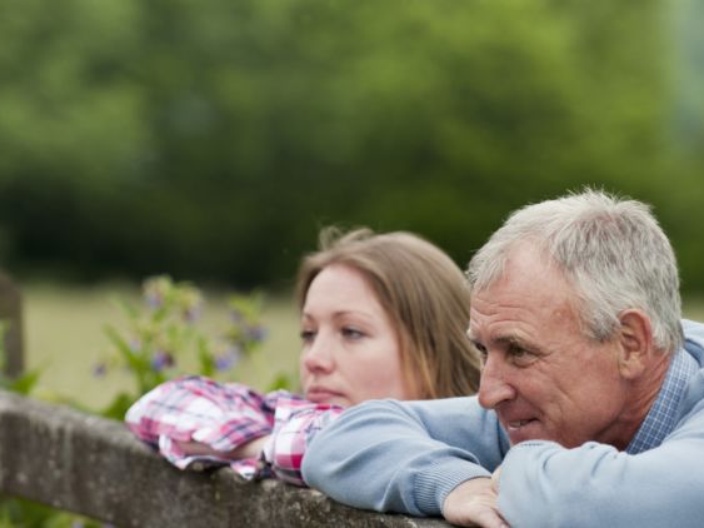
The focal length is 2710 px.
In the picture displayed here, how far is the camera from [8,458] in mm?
7135

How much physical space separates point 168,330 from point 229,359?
0.75ft

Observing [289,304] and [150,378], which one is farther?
[289,304]

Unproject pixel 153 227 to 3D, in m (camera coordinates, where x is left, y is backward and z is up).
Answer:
(3.54, -48.32, 0.66)

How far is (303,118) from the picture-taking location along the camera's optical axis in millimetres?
50584

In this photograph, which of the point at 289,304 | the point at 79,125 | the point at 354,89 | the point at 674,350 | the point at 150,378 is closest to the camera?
the point at 674,350

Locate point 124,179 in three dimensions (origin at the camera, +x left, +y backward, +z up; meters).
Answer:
(3.98, -47.37, 1.47)

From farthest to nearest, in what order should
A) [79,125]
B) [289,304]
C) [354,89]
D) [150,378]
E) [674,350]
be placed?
[354,89] > [79,125] > [289,304] > [150,378] > [674,350]

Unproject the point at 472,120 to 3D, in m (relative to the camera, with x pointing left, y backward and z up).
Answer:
(-2.31, -52.27, 2.76)

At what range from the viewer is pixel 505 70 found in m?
52.1

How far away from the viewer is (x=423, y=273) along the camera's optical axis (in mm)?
6581

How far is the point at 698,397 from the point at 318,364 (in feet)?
7.02

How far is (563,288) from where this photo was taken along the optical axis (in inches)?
165

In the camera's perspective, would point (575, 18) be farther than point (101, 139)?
Yes

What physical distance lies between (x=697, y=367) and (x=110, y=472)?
222 centimetres

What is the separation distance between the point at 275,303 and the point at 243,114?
44.1 ft

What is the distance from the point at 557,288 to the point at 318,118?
1832 inches

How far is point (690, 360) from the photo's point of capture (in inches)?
173

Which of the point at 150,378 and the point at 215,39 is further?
the point at 215,39

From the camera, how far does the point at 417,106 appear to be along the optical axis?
52644mm

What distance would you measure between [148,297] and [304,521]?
3587mm

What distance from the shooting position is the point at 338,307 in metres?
6.46

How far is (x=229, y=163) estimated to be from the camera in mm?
50428
